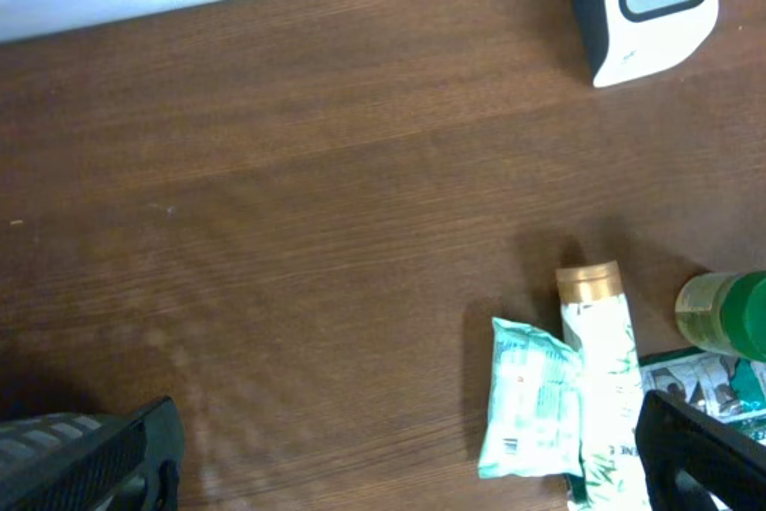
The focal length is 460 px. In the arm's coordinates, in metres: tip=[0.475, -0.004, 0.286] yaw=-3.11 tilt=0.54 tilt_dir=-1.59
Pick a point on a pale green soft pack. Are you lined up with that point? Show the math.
Pale green soft pack: at (529, 449)
Going straight down, the gripper lands at: (399, 325)
Gap right in the image ≈ 0.104 m
Gap up in the image ≈ -0.094 m
Image right, in the arm's axes = (cos(yaw), sin(yaw)) = (cos(-3.11), sin(-3.11)) = (-1.000, -0.032)
Image up, in the arm's axes = (-sin(yaw), cos(yaw)) = (0.032, -1.000)
Move = gap right * image right + gap up * image up = 0.104 * (-1.000, -0.032) + (-0.094) * (0.032, -1.000) = (-0.107, 0.091) m
Target = tip + move = (0.475, -0.004) + (-0.107, 0.091) = (0.368, 0.087) m
Length of the move = sqrt((-0.107)^2 + 0.091^2) = 0.140 m
Lined up (within 0.02 m)? 0.140 >= 0.02, so no
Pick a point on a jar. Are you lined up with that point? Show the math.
Jar: at (759, 317)
Going straight down, the gripper lands at: (399, 325)
Gap right in the image ≈ 0.248 m
Gap up in the image ≈ 0.013 m
Image right, in the arm's axes = (cos(yaw), sin(yaw)) = (cos(-3.11), sin(-3.11)) = (-1.000, -0.032)
Image up, in the arm's axes = (-sin(yaw), cos(yaw)) = (0.032, -1.000)
Move = gap right * image right + gap up * image up = 0.248 * (-1.000, -0.032) + 0.013 * (0.032, -1.000) = (-0.248, -0.021) m
Target = tip + move = (0.475, -0.004) + (-0.248, -0.021) = (0.227, -0.025) m
Length of the move = sqrt((-0.248)^2 + (-0.021)^2) = 0.249 m
Lined up (within 0.02 m)? 0.249 >= 0.02, so no
